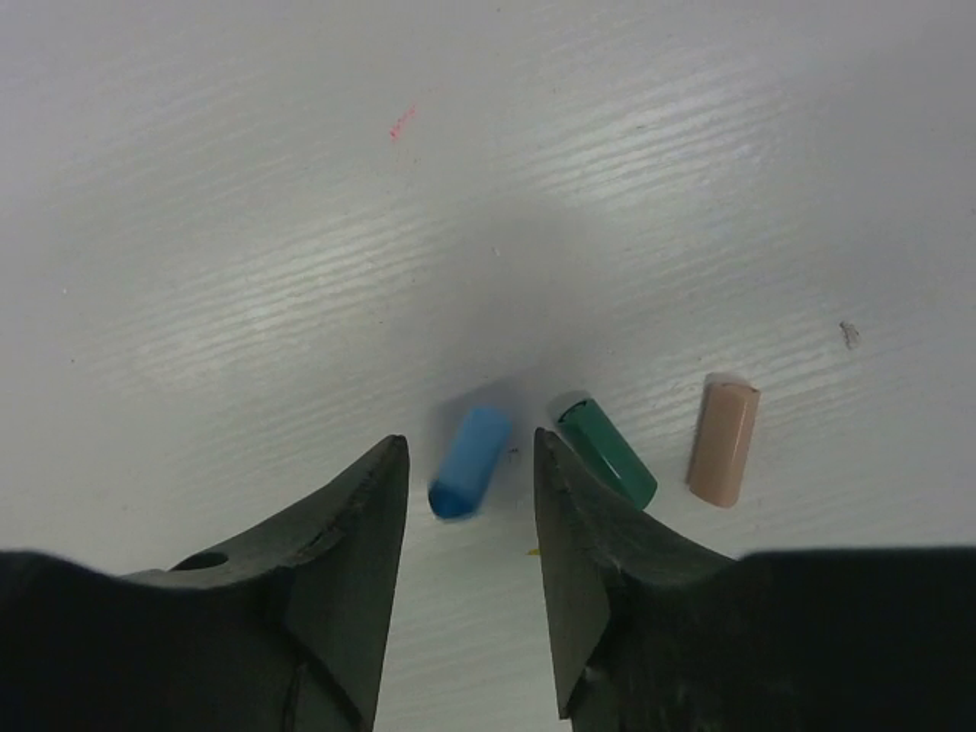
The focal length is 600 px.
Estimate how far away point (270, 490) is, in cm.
17.3
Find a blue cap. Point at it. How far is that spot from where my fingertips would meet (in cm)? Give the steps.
Where the fingertips would meet: at (469, 448), depth ≈ 14.9 cm
Blue cap: at (455, 494), depth ≈ 14.9 cm
Ahead = object depth - fingertip depth = 14.9 - 14.9 = 0.0 cm
Right of the fingertips ≈ -0.4 cm
Down from the fingertips ≈ 1.2 cm
Total distance = √(ahead² + right² + down²) = √(0.0² + (-0.4)² + 1.2²) = 1.3 cm
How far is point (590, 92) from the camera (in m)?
0.144
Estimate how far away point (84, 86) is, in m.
0.153
